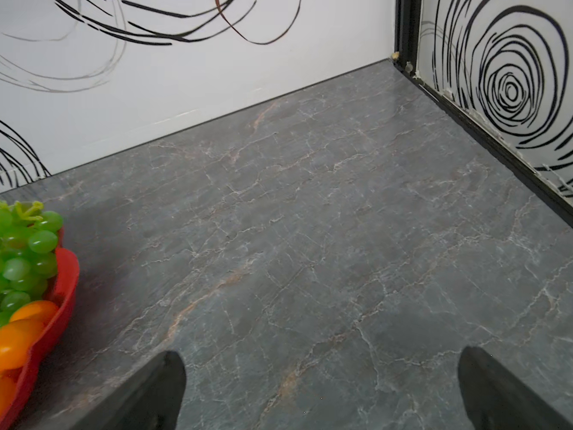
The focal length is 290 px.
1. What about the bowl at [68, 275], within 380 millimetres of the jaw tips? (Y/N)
Y
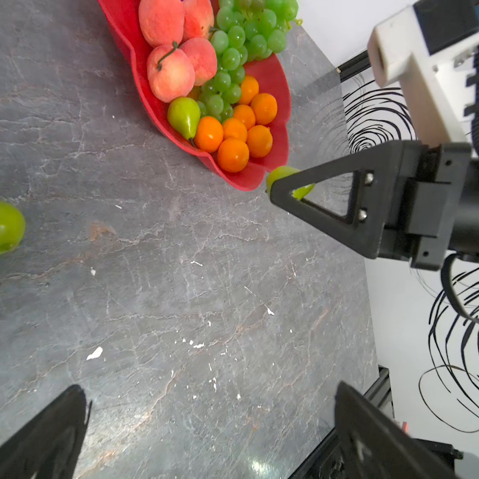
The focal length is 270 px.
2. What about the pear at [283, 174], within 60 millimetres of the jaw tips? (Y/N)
N
